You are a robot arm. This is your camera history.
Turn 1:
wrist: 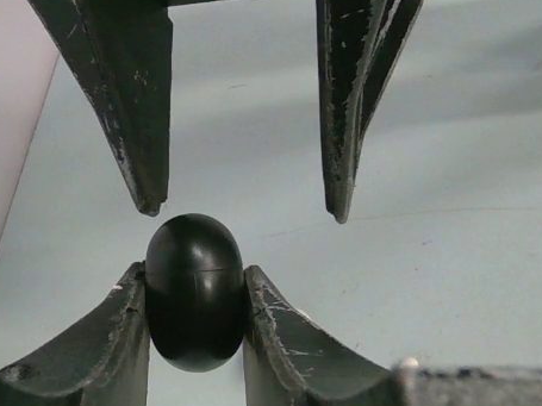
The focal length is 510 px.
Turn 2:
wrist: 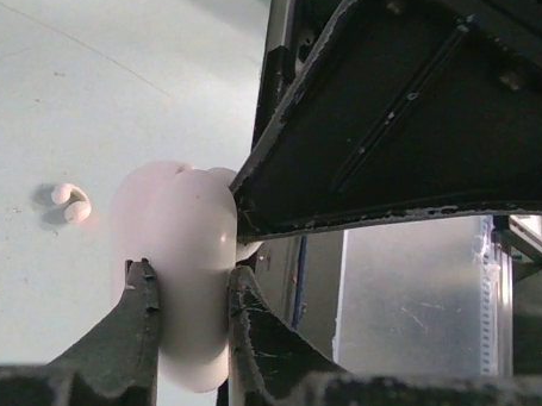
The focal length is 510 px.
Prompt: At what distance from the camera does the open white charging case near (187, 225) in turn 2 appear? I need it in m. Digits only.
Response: 0.130

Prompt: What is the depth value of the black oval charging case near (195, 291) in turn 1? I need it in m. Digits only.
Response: 0.116

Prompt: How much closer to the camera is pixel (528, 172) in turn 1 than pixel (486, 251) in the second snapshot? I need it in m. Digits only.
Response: 0.340

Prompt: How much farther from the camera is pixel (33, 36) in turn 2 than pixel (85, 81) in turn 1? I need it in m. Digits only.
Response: 0.178

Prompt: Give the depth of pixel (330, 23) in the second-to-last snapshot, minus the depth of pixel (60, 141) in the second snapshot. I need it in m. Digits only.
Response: -0.202

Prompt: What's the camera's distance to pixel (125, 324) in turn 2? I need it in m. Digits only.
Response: 0.096

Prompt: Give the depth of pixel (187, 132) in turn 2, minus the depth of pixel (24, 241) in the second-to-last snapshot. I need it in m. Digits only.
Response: -0.211

